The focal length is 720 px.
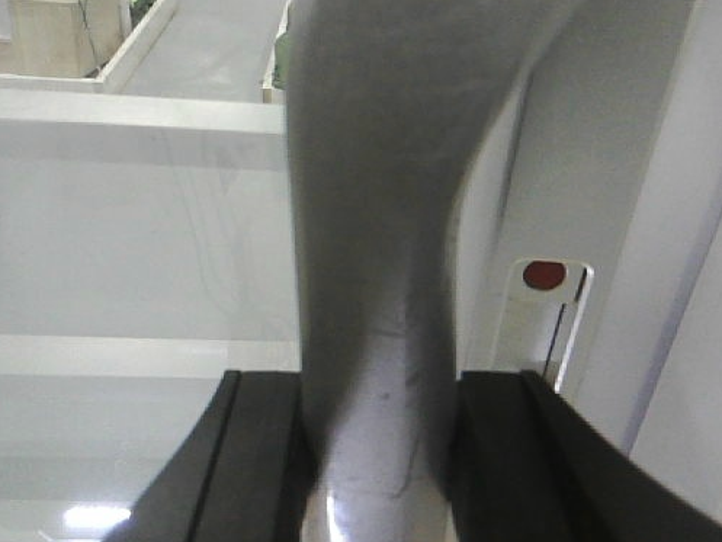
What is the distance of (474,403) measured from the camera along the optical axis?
10.1 centimetres

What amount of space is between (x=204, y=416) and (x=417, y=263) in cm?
4.0

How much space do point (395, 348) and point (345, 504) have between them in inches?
1.19

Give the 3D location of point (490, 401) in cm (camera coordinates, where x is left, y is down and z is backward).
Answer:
(-1.8, 1.8, -10.2)

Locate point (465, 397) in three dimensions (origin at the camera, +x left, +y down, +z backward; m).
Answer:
(-0.015, 0.018, -0.102)

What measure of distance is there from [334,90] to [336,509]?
0.06 meters

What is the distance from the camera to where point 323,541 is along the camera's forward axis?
11.2 cm

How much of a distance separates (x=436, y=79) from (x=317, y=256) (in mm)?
26

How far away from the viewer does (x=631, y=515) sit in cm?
7.6

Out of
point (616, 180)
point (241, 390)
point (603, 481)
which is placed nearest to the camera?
point (603, 481)

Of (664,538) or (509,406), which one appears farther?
(509,406)

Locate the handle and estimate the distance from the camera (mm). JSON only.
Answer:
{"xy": [382, 196], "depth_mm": 74}

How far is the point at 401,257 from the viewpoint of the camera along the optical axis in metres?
0.08

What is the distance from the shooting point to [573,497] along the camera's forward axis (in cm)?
8.2

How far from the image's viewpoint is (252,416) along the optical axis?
0.10m

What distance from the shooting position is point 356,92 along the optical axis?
0.07 m

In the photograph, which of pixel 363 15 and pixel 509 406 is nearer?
pixel 363 15

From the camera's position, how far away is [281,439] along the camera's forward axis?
9.4 cm
